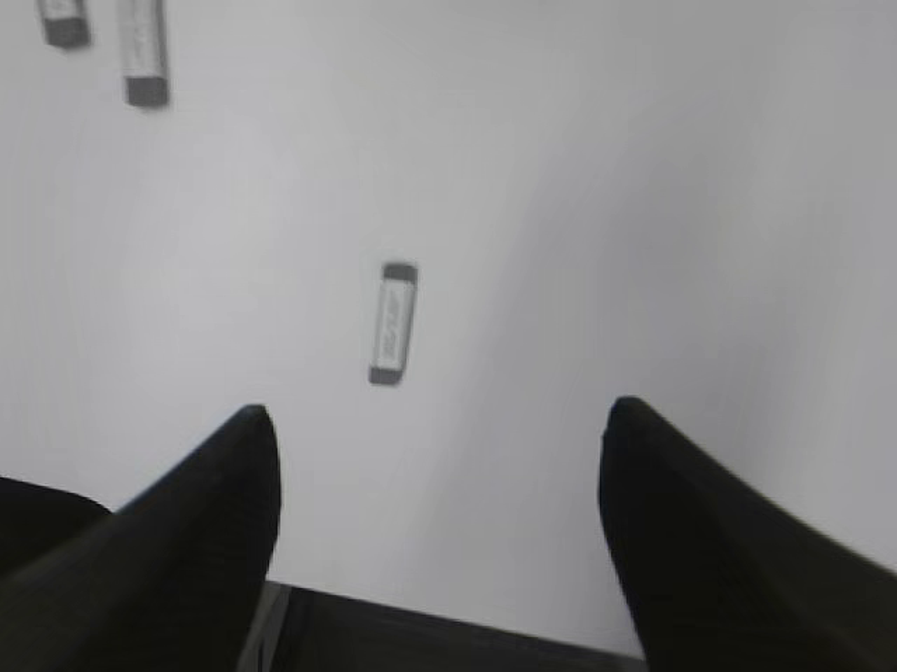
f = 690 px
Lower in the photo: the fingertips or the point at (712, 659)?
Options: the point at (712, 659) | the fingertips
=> the point at (712, 659)
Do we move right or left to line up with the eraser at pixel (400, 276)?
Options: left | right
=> left
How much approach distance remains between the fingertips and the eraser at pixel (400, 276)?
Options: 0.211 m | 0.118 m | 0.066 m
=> 0.211 m
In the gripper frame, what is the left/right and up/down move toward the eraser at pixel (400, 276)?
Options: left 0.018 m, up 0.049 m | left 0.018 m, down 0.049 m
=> left 0.018 m, down 0.049 m
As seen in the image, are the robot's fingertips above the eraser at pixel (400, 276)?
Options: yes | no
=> no
